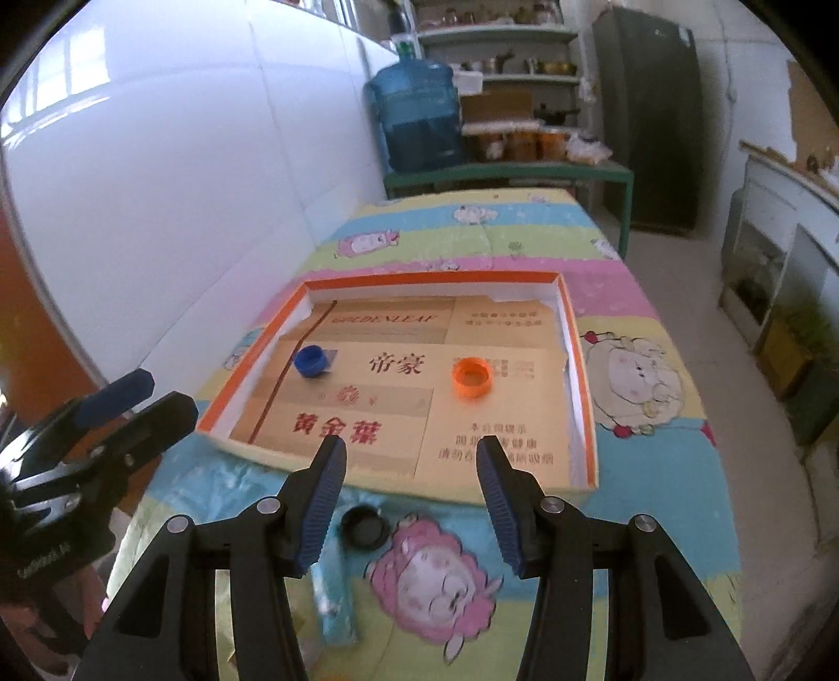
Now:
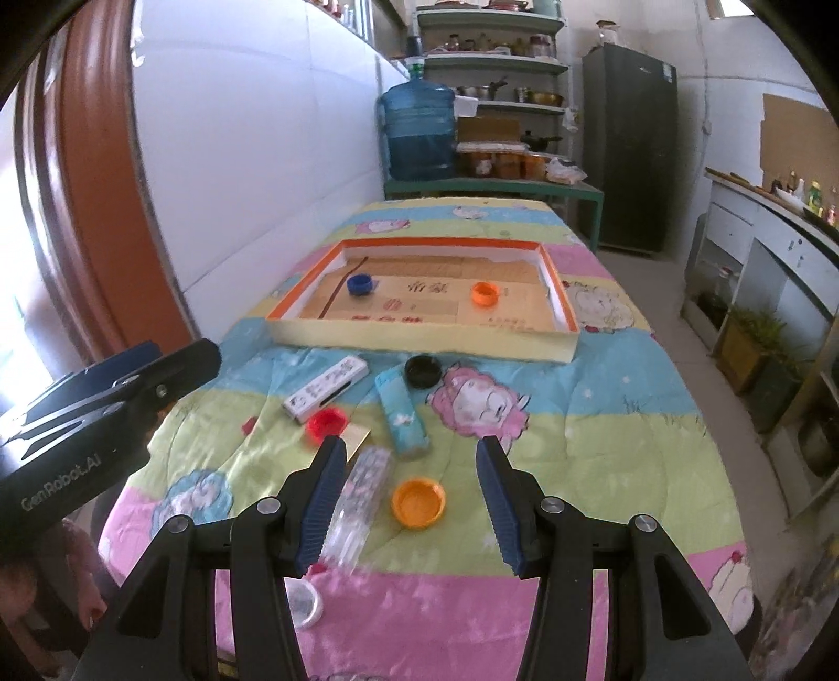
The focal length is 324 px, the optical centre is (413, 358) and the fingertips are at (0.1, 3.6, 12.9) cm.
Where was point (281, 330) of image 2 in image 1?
[214, 443]
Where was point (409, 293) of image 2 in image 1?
[371, 374]
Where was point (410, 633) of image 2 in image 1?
out of view
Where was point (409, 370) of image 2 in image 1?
[347, 526]
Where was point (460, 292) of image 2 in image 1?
[438, 373]
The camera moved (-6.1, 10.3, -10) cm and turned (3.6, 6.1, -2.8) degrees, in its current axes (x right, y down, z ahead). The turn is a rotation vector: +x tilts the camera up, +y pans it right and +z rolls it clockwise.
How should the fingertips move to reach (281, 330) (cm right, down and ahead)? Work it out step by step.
In image 1: (214, 443)
Lens distortion: too large to triangulate
Depth ≈ 30.4 cm
Right of the camera ≈ -13.2 cm
Down from the camera ≈ -2.8 cm
Offset = (right, down, depth) - fingertips = (-13.2, -2.8, 30.4) - (0.1, 3.6, 12.9) = (-13.3, -6.4, 17.5) cm
If I closed now, would that point be between the fingertips? no
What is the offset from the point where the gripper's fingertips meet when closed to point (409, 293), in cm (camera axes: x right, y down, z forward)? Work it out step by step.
In image 1: (371, 374)
Lens distortion: small
Corrected for the turn = (371, 374) rotated by (-3.6, -6.1, 2.8) degrees = (334, 392)
Disparity in y = 392 - 293 = 99 px
Pixels from centre = 392 - 358 = 34 px
Depth = (focal length × move down - pixels from centre × move ahead) / disparity = (324 × 10.3 - 34 × (-10)) / 99 = (3337.2 - (-340)) / 99 = 3677.2 / 99 = 37.1 cm
Right of the camera = (x - centre x) × depth / focal length = (409 - 413) × 37.1 / 324 = -0.5 cm
Down from the camera = (y - centre y) × depth / focal length = (293 - 358) × 37.1 / 324 = -7.4 cm
Offset = (right, down, depth) - fingertips = (-0.5, -7.4, 37.1) - (0.1, 3.6, 12.9) = (-0.6, -11.0, 24.2) cm
If I closed now, would that point be between the fingertips? no
